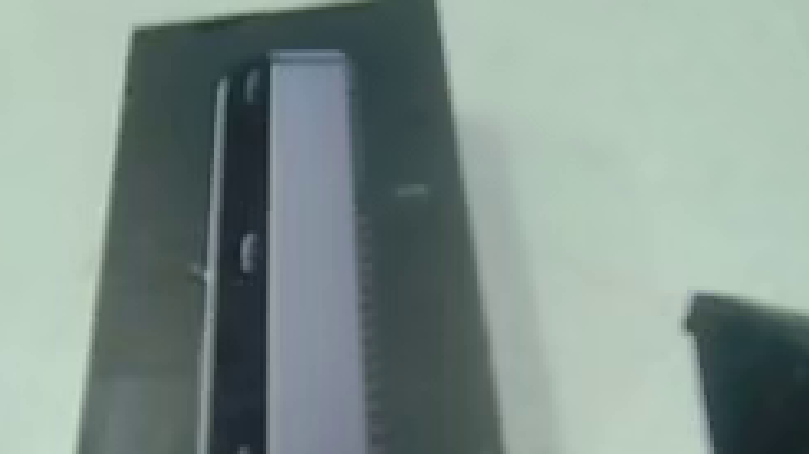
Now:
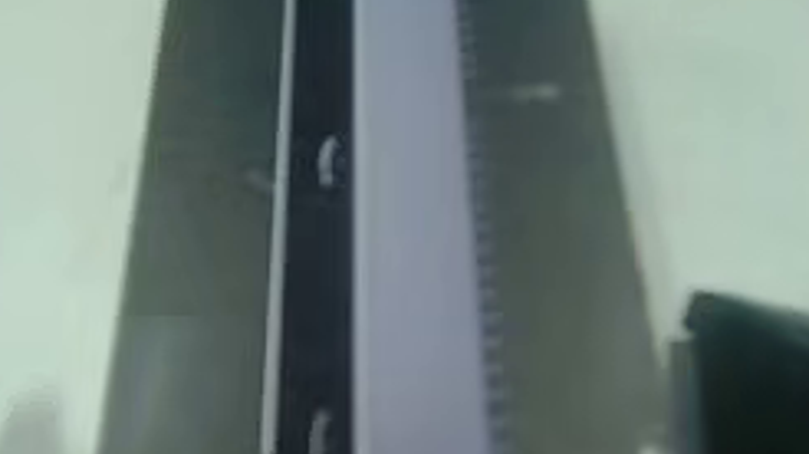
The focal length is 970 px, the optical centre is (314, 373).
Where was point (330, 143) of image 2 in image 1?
[250, 236]
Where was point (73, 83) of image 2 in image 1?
[47, 187]
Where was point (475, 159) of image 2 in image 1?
[362, 245]
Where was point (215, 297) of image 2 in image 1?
[160, 361]
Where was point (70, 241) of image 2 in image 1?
[47, 320]
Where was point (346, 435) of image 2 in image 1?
out of view
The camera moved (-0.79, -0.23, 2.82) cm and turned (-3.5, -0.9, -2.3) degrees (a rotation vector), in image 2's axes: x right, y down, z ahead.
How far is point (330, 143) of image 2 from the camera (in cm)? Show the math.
Same point in image 1: (250, 236)
Lens distortion: small
With the camera's turn undone = (250, 236) rotated by (3.5, 0.9, 2.3) degrees = (271, 173)
Parallax in x = 271 - 330 = -59 px
Pixels from centre = 271 - 314 = -43 px
Depth = (focal length · move right - pixels from centre · move ahead) / parallax = (970 · (-0.79) - (-43) · 2.82) / (-59) = (-766.3 - (-121.26)) / (-59) = -645.04 / (-59) = 10.9 cm
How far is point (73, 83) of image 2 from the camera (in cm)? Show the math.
Same point in image 1: (47, 187)
Lens distortion: small
With the camera's turn undone = (47, 187) rotated by (3.5, 0.9, 2.3) degrees = (69, 115)
Parallax in y = 115 - 83 = 32 px
Pixels from centre = 115 - 373 = -258 px
Depth = (focal length · move down - pixels from centre · move ahead) / parallax = (970 · (-0.23) - (-258) · 2.82) / 32 = (-223.1 - (-727.56)) / 32 = 504.46 / 32 = 15.8 cm
